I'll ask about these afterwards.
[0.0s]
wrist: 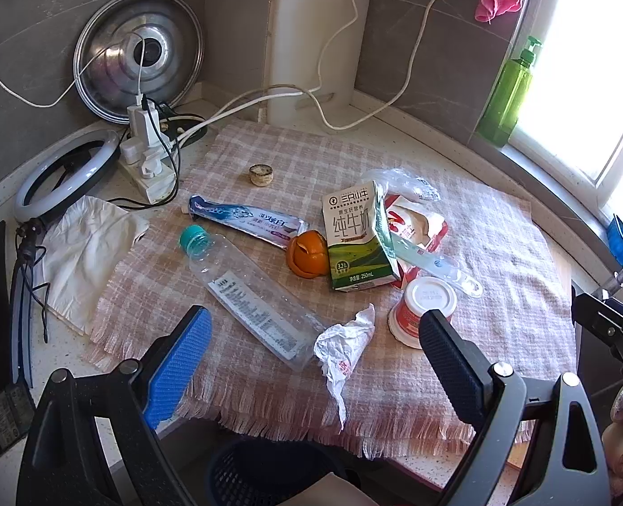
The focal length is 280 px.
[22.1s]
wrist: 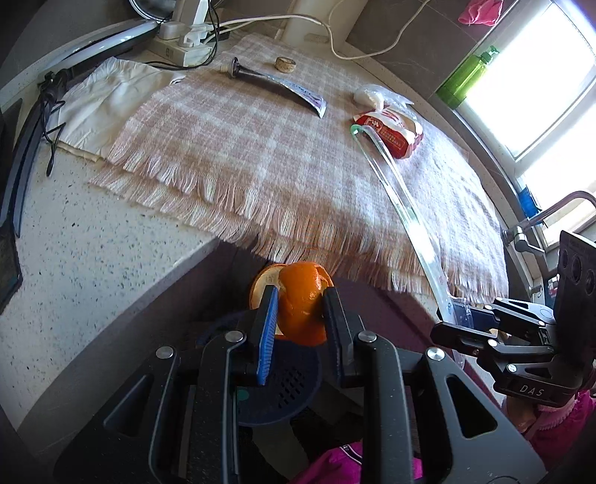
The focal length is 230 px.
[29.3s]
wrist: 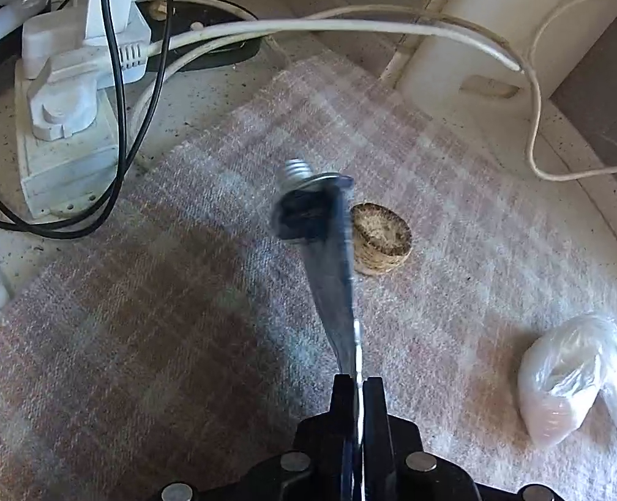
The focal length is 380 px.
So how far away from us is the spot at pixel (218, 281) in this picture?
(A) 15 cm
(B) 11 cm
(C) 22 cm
(A)
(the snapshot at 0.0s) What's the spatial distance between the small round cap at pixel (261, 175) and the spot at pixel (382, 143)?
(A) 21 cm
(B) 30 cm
(B)
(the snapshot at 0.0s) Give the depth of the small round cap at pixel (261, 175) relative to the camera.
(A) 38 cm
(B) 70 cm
(A)
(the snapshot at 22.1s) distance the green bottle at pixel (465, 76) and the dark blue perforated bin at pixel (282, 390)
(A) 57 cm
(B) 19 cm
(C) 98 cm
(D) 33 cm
(C)
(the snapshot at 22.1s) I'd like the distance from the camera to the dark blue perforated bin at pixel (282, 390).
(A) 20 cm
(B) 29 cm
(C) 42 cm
(C)
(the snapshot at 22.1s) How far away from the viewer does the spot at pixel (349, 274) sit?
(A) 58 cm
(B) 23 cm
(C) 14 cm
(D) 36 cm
(B)
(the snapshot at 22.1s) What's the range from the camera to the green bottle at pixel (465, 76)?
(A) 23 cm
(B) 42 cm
(B)
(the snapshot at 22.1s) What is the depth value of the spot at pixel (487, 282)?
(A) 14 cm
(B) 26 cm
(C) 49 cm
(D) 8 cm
(B)
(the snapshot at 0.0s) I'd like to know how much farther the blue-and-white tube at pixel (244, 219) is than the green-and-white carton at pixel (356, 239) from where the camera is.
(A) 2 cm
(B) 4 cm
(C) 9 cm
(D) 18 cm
(B)
